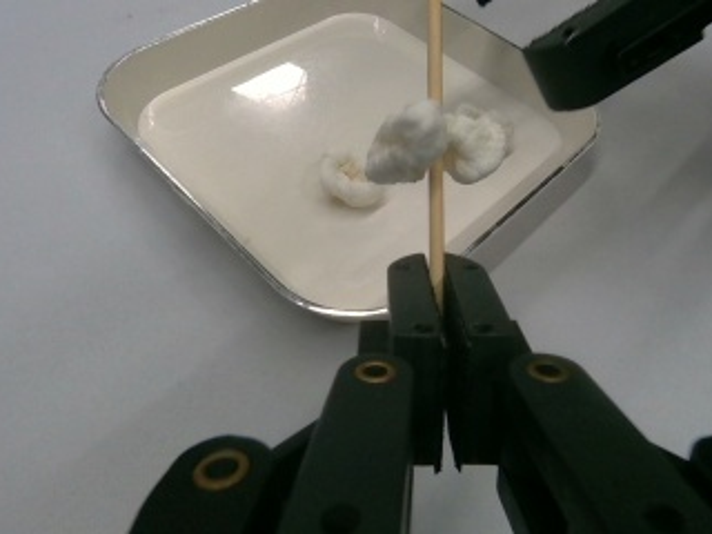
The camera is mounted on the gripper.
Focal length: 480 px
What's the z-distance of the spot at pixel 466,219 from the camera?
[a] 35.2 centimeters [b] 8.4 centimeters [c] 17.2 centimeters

[c] 17.2 centimeters

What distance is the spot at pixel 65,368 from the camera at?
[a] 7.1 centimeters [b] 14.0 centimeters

[b] 14.0 centimeters

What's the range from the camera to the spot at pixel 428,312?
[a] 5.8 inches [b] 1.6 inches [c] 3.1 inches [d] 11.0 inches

[c] 3.1 inches

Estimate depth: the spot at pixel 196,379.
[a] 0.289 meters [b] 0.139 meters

[b] 0.139 meters

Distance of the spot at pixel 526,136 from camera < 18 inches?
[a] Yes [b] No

[a] Yes

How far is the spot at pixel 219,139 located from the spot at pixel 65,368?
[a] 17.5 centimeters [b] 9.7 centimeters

[b] 9.7 centimeters

